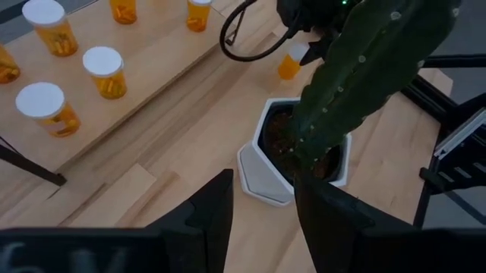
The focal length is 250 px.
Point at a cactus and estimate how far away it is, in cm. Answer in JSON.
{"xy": [396, 29], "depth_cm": 15.3}
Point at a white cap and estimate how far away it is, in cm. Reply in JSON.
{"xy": [39, 101], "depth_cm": 27.2}
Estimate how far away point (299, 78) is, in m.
0.55
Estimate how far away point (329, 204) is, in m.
0.07
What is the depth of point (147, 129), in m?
0.41
